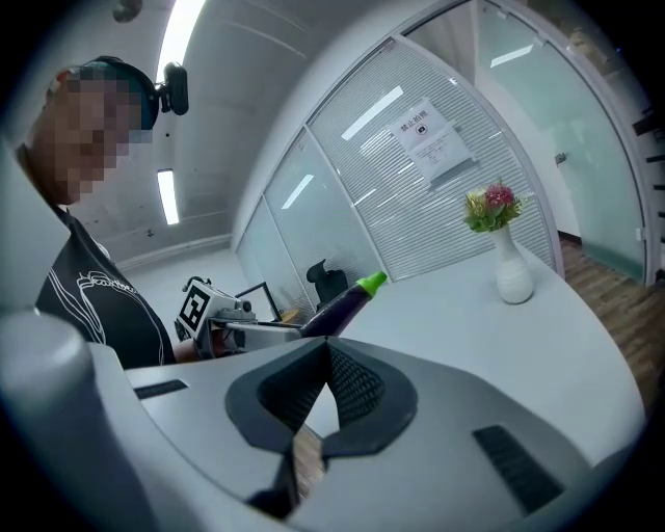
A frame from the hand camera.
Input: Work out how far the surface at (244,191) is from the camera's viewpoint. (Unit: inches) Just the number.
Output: 93.5
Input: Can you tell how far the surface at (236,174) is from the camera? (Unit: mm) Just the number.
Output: 2462
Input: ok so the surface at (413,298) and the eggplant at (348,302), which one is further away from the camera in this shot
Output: surface at (413,298)
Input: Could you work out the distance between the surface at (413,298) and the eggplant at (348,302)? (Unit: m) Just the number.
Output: 0.677
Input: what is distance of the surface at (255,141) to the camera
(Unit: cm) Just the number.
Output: 184.6
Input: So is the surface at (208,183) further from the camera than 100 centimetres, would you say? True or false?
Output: True
